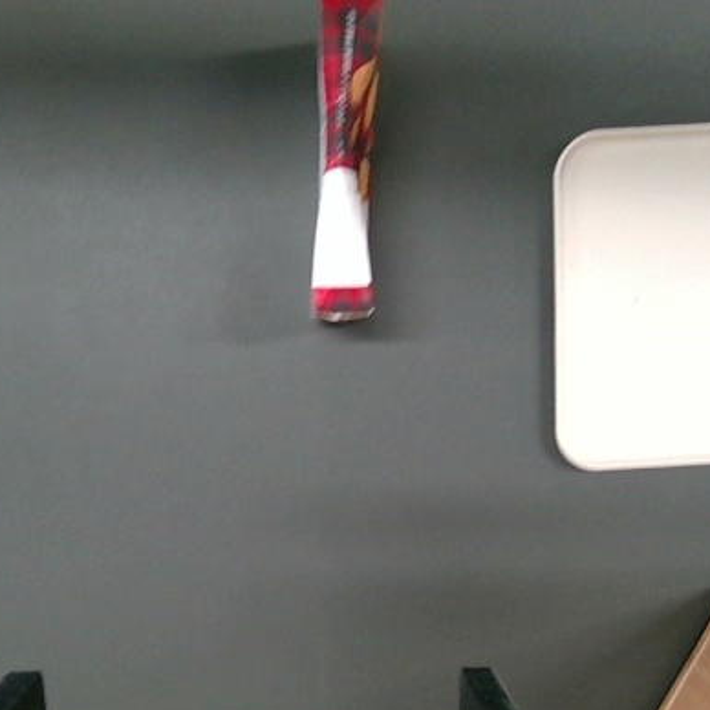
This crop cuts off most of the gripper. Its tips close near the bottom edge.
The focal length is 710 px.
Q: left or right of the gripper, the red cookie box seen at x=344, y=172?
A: Right.
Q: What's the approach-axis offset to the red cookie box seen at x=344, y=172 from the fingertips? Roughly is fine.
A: 32cm.
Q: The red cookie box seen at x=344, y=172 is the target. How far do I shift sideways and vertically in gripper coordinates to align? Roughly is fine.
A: Right 4cm, up 18cm.
